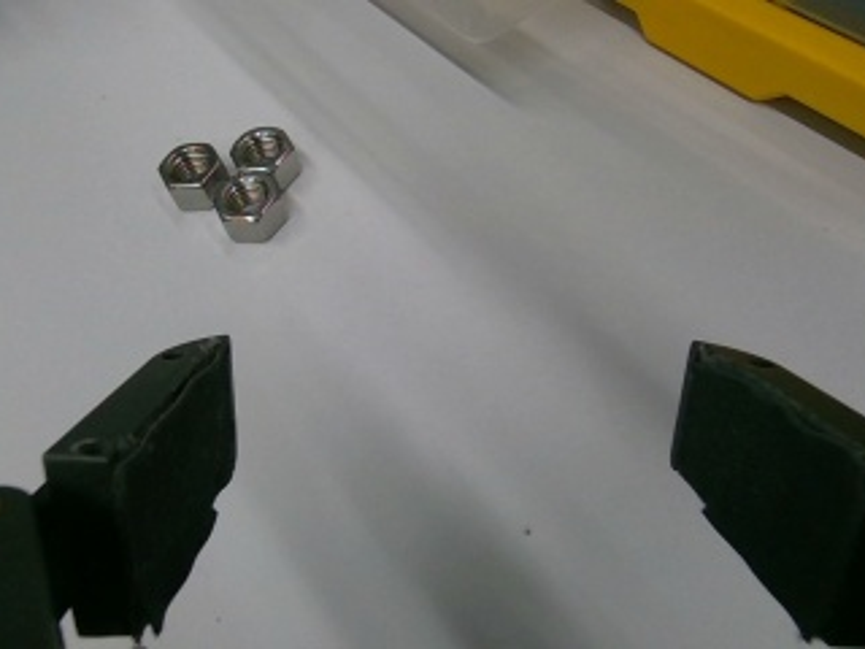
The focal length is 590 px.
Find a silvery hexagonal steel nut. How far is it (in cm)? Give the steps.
Pixel: (252, 209)
Edges: (236, 177), (268, 240)
Size in the image = sqrt((268 - 236)^2 + (240 - 177)^2) = 71 px
Actual size: about 2.5 cm
Depth = focal length * actual size / size in the image = 590 * 2.5 / 71 = 20.8 cm
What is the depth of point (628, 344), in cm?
16.5
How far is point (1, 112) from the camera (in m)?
0.248
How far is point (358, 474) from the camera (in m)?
0.157
